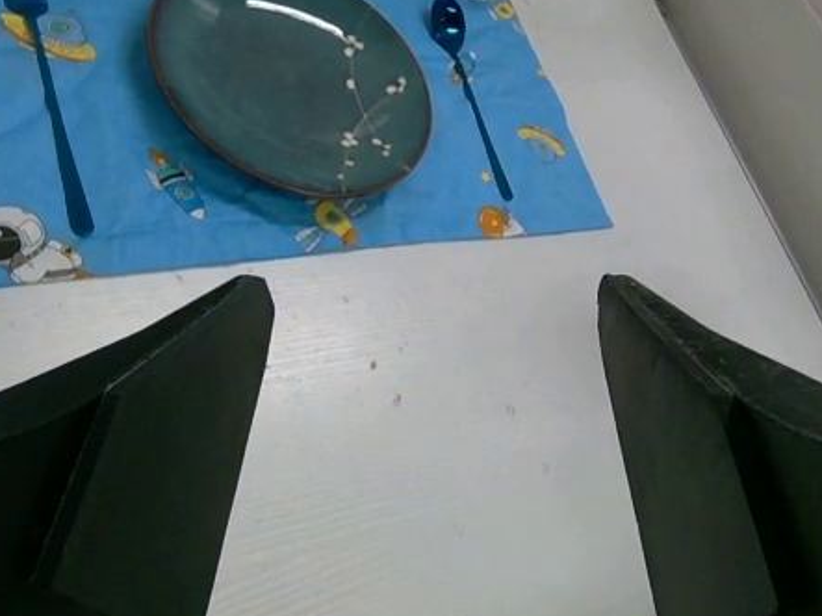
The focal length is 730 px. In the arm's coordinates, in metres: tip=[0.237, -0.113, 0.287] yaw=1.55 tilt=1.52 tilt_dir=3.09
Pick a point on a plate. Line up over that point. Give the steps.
Plate: at (290, 73)
Spot straight below the gripper: (135, 539)
Offset right in the image ≈ 0.030 m
Offset up in the image ≈ 0.324 m
Image right, in the arm's axes = (cos(yaw), sin(yaw)) = (cos(1.55), sin(1.55)) = (0.021, 1.000)
Image up, in the arm's axes = (-sin(yaw), cos(yaw)) = (-1.000, 0.021)
Move = offset right × image right + offset up × image up = 0.030 × (0.021, 1.000) + 0.324 × (-1.000, 0.021) = (-0.323, 0.037) m
Target = tip + move = (0.237, -0.113) + (-0.323, 0.037) = (-0.086, -0.076) m
Length of the move = √((-0.323)² + 0.037²) = 0.325 m
Lined up to begin with (within 0.02 m)? 0.325 ≥ 0.02, so no
